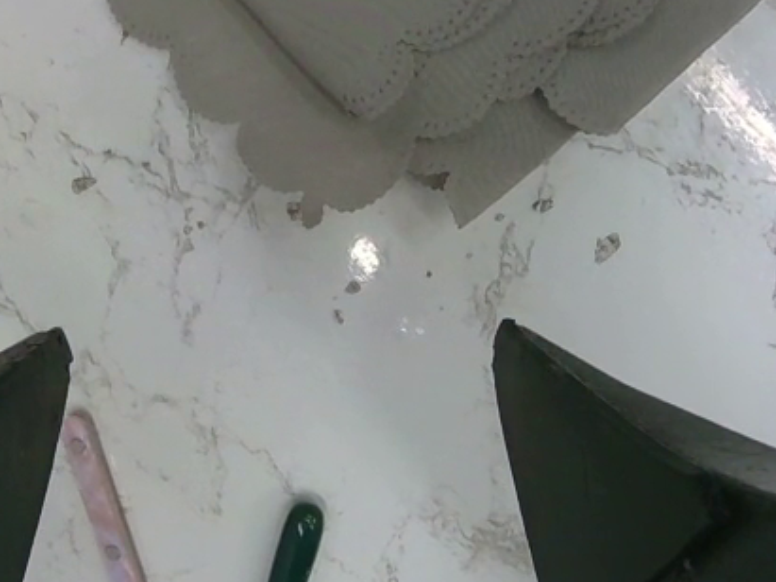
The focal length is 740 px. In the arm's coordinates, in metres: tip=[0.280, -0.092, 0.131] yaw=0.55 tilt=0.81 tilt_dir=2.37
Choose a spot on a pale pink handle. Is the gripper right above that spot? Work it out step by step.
Pale pink handle: pixel (84, 450)
Where the gripper would land: (369, 271)
Error right in the picture: about -0.112 m
Error up in the picture: about -0.073 m
Picture right, in the arm's axes = (cos(yaw), sin(yaw)) = (cos(0.55), sin(0.55)) = (0.853, 0.523)
Picture up, in the arm's axes = (-sin(yaw), cos(yaw)) = (-0.523, 0.853)
Move = error right * picture right + error up * picture up = -0.112 * (0.853, 0.523) + (-0.073) * (-0.523, 0.853) = (-0.057, -0.121) m
New position = tip + move = (0.280, -0.092) + (-0.057, -0.121) = (0.223, -0.213) m
Distance to move = sqrt((-0.057)^2 + (-0.121)^2) = 0.134 m
Lined up (within 0.02 m)? 0.134 >= 0.02, so no
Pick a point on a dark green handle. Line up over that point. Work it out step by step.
Dark green handle: pixel (303, 526)
Where the gripper would land: (369, 271)
Error right in the picture: about -0.023 m
Error up in the picture: about -0.095 m
Picture right, in the arm's axes = (cos(yaw), sin(yaw)) = (cos(0.55), sin(0.55)) = (0.853, 0.523)
Picture up, in the arm's axes = (-sin(yaw), cos(yaw)) = (-0.523, 0.853)
Move = error right * picture right + error up * picture up = -0.023 * (0.853, 0.523) + (-0.095) * (-0.523, 0.853) = (0.030, -0.093) m
New position = tip + move = (0.280, -0.092) + (0.030, -0.093) = (0.310, -0.185) m
Distance to move = sqrt(0.030^2 + (-0.093)^2) = 0.098 m
Lined up before the move (within 0.02 m)? 0.098 >= 0.02, so no
